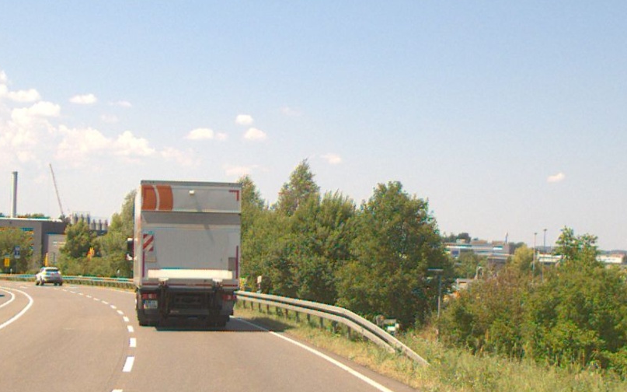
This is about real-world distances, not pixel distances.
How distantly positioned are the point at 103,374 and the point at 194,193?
12.6 meters

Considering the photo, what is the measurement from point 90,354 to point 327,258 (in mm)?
52909

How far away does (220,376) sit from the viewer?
18.9m

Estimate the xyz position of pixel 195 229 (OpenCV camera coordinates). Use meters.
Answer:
(-2.91, 0.78, 30.83)

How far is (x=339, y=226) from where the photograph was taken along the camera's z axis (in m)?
77.1

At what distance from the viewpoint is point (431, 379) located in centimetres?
1709

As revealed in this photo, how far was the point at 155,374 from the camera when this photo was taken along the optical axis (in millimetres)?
18771

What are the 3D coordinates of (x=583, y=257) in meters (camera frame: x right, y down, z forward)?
(9.82, 2.17, 46.03)

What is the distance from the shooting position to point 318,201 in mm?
79093

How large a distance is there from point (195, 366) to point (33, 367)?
2.64 metres

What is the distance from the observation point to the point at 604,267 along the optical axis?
4717 cm

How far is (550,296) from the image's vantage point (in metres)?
45.0

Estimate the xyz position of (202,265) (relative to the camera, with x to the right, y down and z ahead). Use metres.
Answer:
(-2.74, 1.63, 30.79)

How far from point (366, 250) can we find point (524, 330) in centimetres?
2396

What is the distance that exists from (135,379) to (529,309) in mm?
29556

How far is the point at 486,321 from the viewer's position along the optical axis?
52769mm

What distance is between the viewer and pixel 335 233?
76326 mm

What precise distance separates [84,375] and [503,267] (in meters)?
36.9

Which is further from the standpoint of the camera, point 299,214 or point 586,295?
point 299,214
